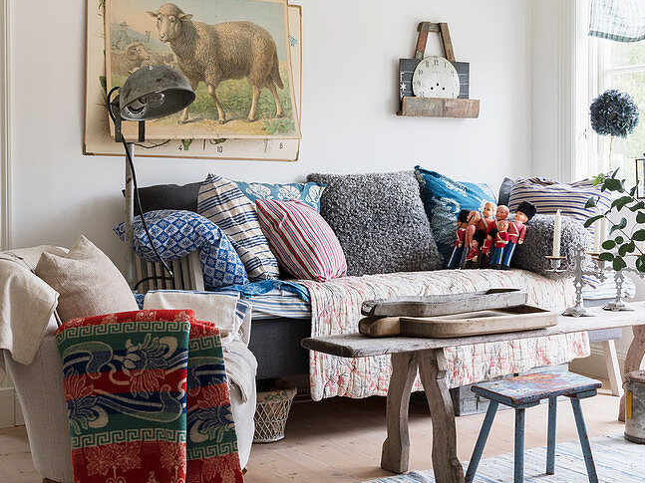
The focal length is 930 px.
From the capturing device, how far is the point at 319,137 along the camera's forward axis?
464cm

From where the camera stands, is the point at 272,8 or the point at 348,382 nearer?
the point at 348,382

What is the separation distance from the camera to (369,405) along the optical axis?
428cm

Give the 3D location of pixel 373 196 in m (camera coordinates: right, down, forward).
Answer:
(0.24, -0.21, 4.38)

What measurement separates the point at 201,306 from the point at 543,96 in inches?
117

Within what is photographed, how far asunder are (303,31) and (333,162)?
0.67 meters

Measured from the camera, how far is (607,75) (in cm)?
513

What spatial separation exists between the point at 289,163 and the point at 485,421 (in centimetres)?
191

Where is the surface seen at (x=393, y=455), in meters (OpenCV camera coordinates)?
(0.24, 0.74, 3.27)

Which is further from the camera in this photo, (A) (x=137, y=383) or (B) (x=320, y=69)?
(B) (x=320, y=69)

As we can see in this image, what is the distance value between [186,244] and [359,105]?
1.56 metres

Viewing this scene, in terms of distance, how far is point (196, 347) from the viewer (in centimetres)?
259

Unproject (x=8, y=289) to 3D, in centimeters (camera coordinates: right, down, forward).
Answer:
(-88, 14, 258)

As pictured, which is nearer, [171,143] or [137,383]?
[137,383]

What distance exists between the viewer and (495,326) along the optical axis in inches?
115

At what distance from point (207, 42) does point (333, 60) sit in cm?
71

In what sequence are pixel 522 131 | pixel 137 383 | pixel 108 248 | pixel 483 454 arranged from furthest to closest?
pixel 522 131 > pixel 108 248 > pixel 483 454 > pixel 137 383

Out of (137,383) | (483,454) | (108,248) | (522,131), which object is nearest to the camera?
(137,383)

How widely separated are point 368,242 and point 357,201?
204 millimetres

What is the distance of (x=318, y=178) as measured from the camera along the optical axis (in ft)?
14.8

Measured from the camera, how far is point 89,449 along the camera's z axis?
251 centimetres

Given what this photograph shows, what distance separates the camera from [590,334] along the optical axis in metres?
4.02

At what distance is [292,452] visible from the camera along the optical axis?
139 inches
